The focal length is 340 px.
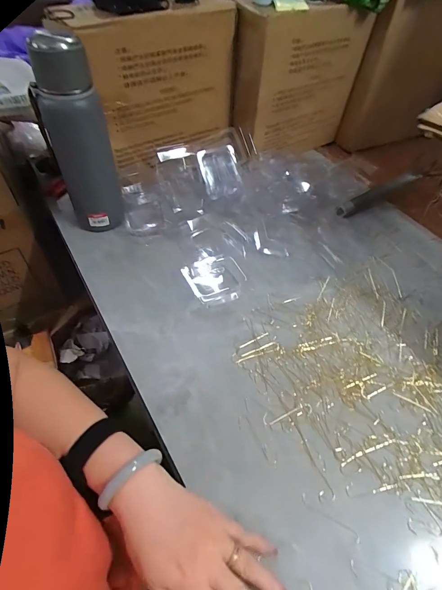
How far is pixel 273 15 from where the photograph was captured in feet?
1.85

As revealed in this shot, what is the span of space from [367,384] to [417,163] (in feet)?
2.36

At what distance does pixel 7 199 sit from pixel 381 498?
0.73 meters

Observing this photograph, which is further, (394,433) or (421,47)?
(421,47)

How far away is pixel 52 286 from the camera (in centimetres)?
83.7

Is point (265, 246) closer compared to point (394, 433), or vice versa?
point (394, 433)

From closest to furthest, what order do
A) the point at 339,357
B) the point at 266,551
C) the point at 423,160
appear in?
the point at 266,551 → the point at 339,357 → the point at 423,160

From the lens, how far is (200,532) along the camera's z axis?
305mm

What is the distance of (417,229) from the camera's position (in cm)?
67.5

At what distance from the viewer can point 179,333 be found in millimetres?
489

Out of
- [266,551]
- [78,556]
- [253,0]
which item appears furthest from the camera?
[253,0]

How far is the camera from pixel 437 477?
0.38 m

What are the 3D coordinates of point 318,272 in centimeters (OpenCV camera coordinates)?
(16.3, -3.7, 56.7)

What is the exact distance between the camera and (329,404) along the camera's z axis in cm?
42.7

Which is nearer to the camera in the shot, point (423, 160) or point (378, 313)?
point (378, 313)

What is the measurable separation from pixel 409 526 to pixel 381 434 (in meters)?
0.09

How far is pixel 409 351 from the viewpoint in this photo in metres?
0.48

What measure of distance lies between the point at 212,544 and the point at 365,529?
16.4cm

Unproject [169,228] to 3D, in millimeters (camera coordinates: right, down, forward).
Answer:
(-90, -118, 603)

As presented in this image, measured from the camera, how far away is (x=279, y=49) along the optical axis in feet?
1.95

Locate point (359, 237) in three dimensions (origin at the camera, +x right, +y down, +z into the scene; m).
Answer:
(0.262, -0.109, 0.645)

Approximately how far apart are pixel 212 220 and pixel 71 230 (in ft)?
0.83

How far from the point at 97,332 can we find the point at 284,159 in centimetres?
59.0
